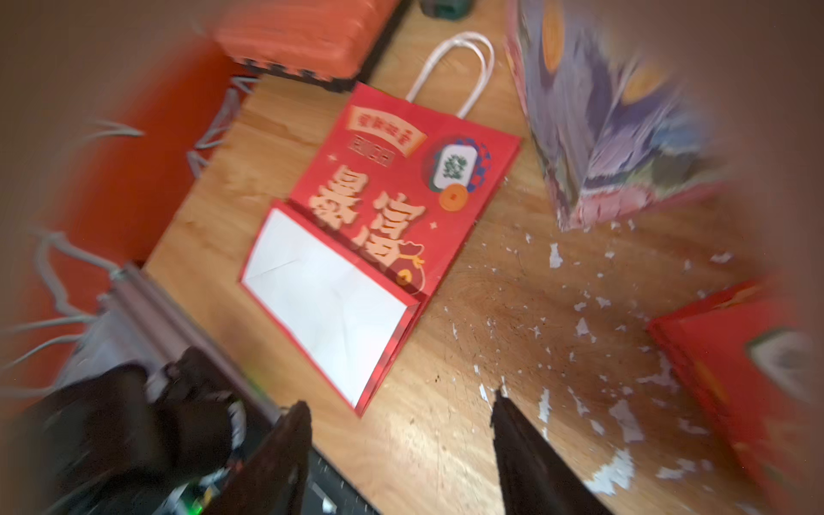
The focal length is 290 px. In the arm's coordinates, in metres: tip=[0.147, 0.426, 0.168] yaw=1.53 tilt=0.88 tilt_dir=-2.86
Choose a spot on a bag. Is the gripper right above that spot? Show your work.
Bag: pixel (379, 213)
Spot straight below the gripper: (473, 388)
Error right in the picture ≈ -0.084 m
Error up in the picture ≈ 0.155 m
Picture right, in the arm's axes = (cos(yaw), sin(yaw)) = (cos(1.53), sin(1.53)) = (0.041, 0.999)
Picture up, in the arm's axes = (-sin(yaw), cos(yaw)) = (-0.999, 0.041)
Move = error right × picture right + error up × picture up = -0.084 × (0.041, 0.999) + 0.155 × (-0.999, 0.041) = (-0.158, -0.078) m
Target = tip + move = (0.147, 0.426) + (-0.158, -0.078) = (-0.011, 0.348) m
Length of the move = √((-0.158)² + (-0.078)²) = 0.176 m
Lined up (within 0.02 m)? 0.176 ≥ 0.02, so no
